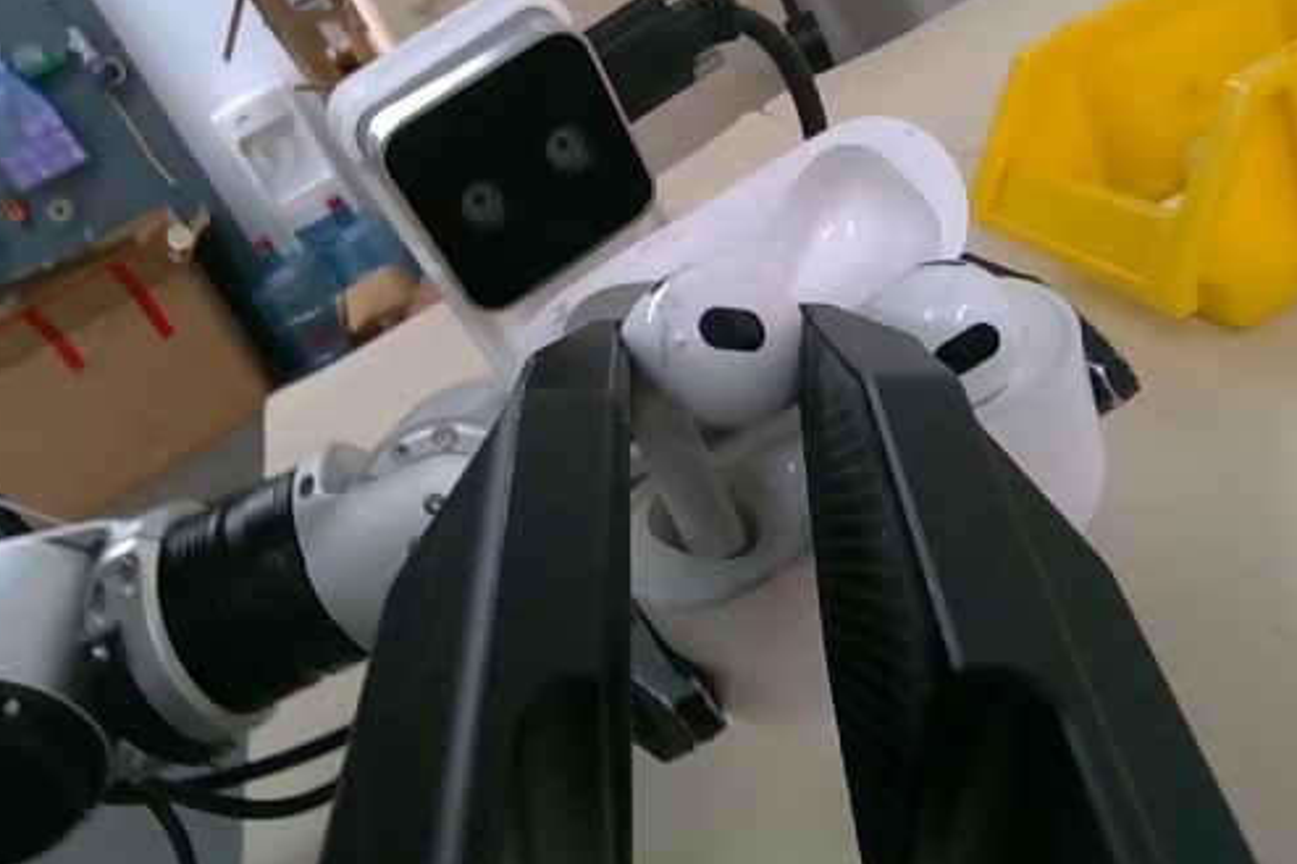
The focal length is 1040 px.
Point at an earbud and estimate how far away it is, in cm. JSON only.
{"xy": [710, 334], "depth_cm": 9.4}
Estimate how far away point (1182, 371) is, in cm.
34.0
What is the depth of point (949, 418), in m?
0.074
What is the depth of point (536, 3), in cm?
19.1
